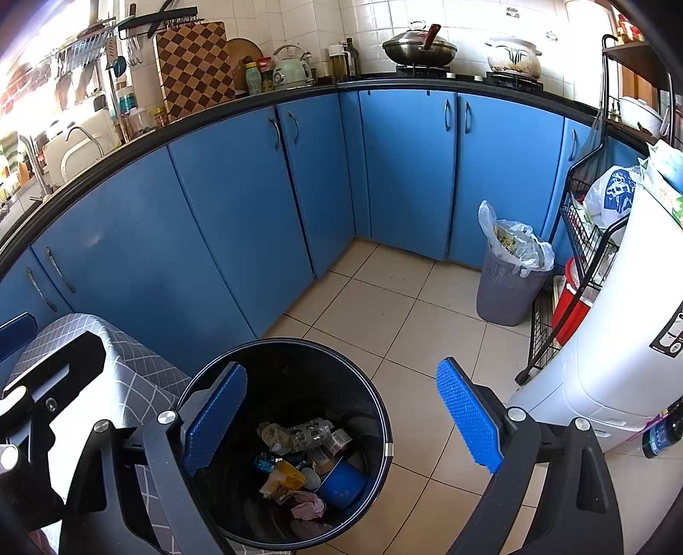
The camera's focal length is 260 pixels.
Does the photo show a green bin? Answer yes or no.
No
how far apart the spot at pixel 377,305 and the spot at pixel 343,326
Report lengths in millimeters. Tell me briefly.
It comes to 165 mm.
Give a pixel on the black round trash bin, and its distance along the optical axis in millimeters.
376,410, 215 mm
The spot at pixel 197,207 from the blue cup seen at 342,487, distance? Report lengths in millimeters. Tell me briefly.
They're about 649 mm apart.
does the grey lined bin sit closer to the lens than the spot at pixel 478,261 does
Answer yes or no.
Yes
